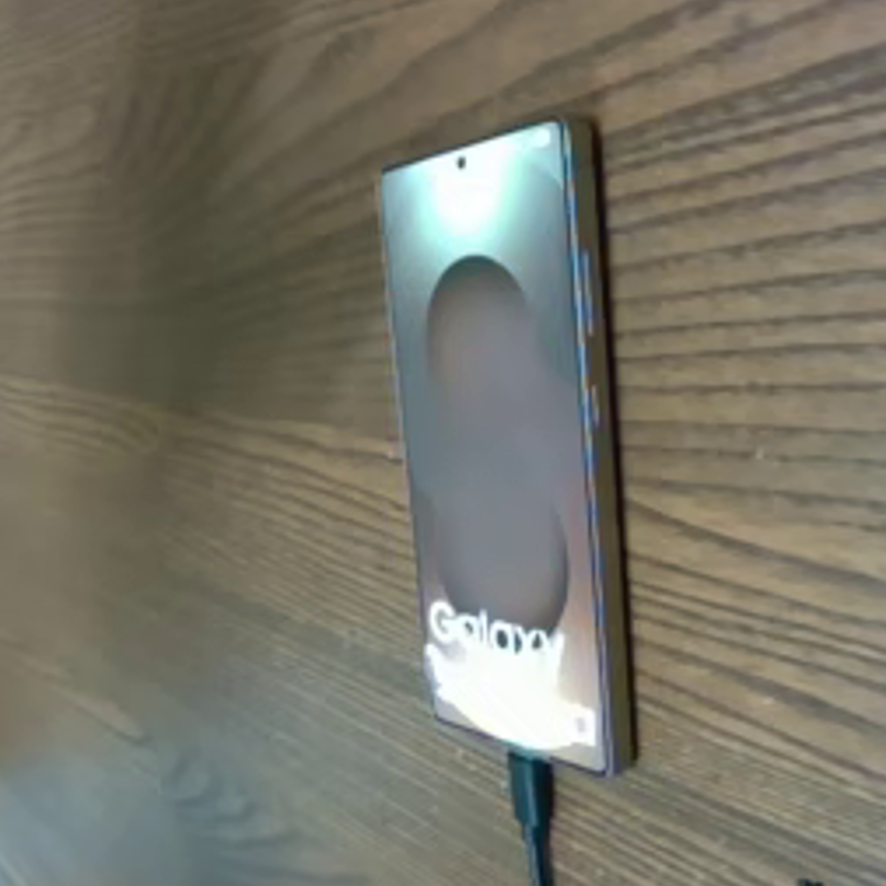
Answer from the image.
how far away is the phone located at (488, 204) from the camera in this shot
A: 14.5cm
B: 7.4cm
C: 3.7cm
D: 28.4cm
D
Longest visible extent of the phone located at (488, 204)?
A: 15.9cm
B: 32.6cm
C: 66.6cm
A
